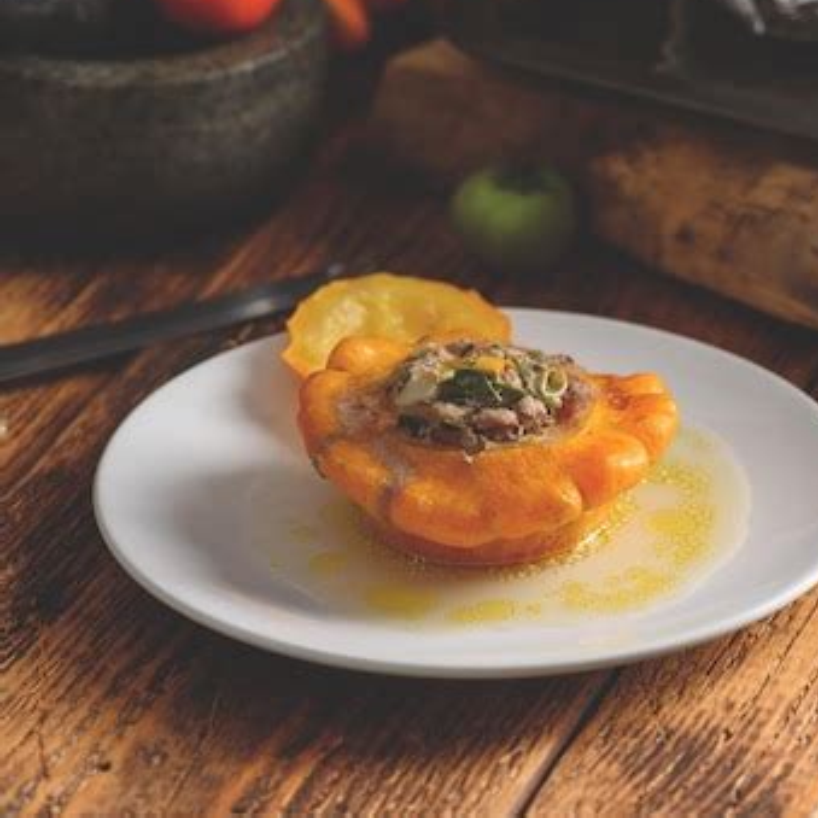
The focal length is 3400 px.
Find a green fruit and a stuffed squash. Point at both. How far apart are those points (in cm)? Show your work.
Green fruit: at (515, 215), depth: about 115.4 cm
Stuffed squash: at (478, 442), depth: about 94.1 cm
Offset across the image: about 5.4 cm
Depth offset = 115.4 - 94.1 = 21.3 cm
Total distance = sqrt(offset across the image^2 + depth offset^2) = sqrt(5.4^2 + 21.3^2) = 22.0 cm
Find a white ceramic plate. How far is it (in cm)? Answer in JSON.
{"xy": [392, 614], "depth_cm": 93.4}
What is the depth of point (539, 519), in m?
0.931
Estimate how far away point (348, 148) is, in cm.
128.4
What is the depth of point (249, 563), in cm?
95.6
